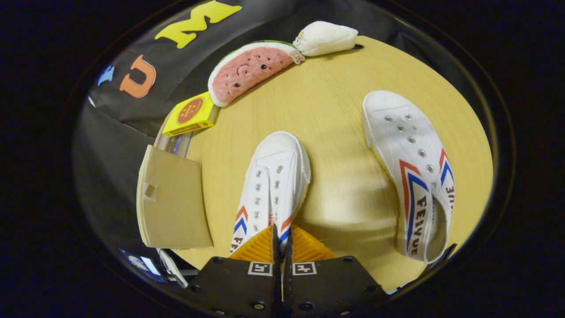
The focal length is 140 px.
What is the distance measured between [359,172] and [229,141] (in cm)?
29.2

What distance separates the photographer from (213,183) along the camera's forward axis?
0.298 m

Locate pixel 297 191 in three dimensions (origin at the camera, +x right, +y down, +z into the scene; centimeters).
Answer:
(1.1, 3.4, 14.2)

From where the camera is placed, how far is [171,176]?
0.248 metres

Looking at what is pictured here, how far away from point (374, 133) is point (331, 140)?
0.229 ft

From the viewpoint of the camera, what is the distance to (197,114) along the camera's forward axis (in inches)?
15.08

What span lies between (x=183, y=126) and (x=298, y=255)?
0.519m

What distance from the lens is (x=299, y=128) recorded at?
234mm

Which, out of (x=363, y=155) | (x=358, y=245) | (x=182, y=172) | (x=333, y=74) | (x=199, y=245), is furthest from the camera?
(x=182, y=172)

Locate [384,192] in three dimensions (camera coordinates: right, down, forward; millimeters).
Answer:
(117, 41, 137)

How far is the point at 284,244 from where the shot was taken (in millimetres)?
109

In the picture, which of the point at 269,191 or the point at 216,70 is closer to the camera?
the point at 269,191

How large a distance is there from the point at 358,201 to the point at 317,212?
5.5 cm

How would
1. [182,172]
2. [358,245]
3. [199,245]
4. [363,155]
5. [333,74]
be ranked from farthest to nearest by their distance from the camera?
[182,172]
[333,74]
[199,245]
[363,155]
[358,245]

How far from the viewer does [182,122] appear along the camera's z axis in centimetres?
38.9

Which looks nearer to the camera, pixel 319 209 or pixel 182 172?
pixel 319 209

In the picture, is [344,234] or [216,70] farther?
[216,70]

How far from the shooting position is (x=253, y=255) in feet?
0.269

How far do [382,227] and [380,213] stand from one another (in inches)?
0.79

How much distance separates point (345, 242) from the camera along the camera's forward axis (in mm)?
136

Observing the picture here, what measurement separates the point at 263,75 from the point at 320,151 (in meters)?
0.295

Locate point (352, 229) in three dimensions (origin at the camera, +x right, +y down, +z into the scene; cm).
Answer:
(7.9, 9.2, 14.0)

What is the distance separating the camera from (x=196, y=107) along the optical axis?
1.322ft
